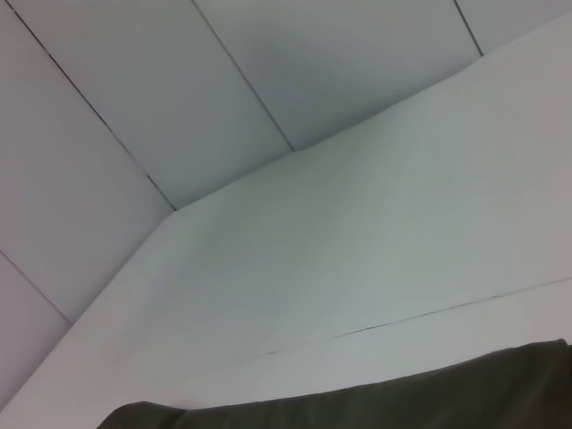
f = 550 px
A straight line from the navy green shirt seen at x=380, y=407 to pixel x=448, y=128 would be 46.0 cm long.
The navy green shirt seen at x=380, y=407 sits 39.8 cm from the camera.
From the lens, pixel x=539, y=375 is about 30.5 cm away.
